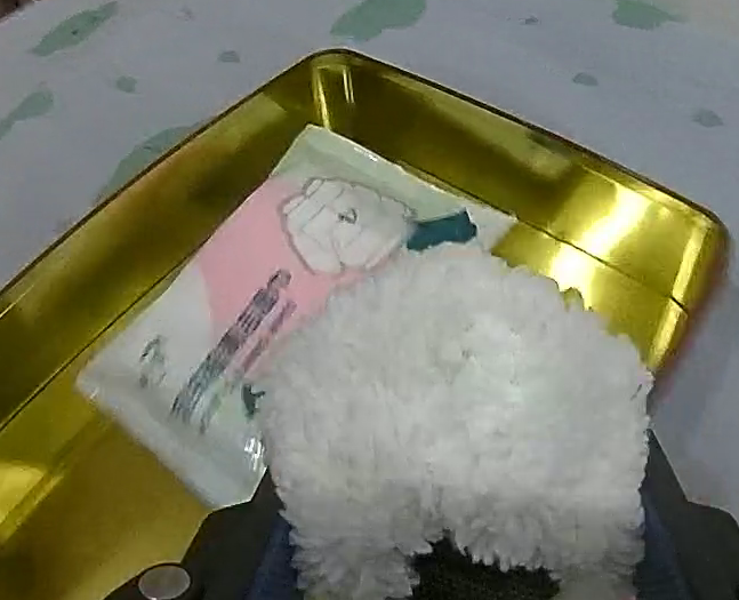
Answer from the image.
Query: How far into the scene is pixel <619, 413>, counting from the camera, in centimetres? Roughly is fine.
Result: Looks like 10 cm.
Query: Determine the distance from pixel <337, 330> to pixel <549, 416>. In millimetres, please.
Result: Estimated: 37 mm.
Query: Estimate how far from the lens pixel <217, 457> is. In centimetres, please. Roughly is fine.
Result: Its depth is about 20 cm.
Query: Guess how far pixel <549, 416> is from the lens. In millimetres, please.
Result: 102 mm or so.
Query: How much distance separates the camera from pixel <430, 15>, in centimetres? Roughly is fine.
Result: 37 cm.
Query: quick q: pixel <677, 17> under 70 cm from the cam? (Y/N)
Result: Y
